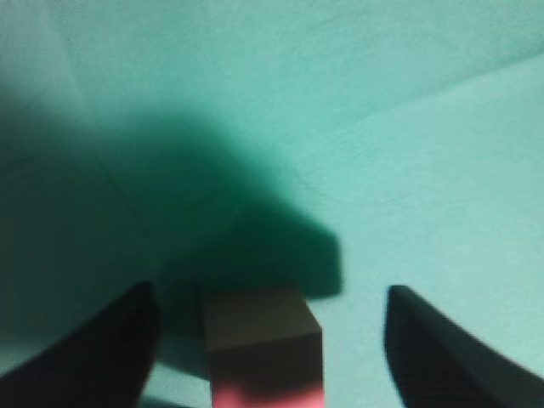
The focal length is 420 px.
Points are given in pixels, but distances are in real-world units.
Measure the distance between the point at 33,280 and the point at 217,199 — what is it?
57mm

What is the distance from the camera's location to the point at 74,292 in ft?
0.404

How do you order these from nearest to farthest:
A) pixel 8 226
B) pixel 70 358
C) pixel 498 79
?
pixel 70 358 → pixel 8 226 → pixel 498 79

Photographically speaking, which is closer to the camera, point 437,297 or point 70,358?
point 70,358

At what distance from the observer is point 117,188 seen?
0.120 m

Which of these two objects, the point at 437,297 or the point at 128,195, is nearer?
the point at 128,195

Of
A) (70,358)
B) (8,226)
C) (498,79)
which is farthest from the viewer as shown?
(498,79)

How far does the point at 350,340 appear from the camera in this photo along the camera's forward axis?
14.5cm

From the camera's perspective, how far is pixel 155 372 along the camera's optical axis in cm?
13.3

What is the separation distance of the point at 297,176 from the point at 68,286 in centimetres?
7.5

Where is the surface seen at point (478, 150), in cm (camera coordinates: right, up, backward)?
(6.9, 1.3, -14.1)

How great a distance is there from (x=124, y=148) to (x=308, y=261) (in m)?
0.067

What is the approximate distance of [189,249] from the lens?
0.128m

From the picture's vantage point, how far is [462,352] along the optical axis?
0.082 metres

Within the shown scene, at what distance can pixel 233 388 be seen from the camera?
0.342 feet

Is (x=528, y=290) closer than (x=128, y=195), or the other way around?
(x=128, y=195)

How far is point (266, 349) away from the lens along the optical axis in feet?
0.340

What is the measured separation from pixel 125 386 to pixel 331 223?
0.243 feet

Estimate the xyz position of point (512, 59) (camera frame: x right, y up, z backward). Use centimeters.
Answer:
(7.8, 4.2, -13.7)

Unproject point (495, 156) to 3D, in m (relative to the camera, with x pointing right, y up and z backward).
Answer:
(0.075, 0.011, -0.143)

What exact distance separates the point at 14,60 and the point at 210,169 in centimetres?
5.7

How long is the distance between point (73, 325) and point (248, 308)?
5.3cm

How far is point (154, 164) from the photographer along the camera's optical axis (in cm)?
12.1
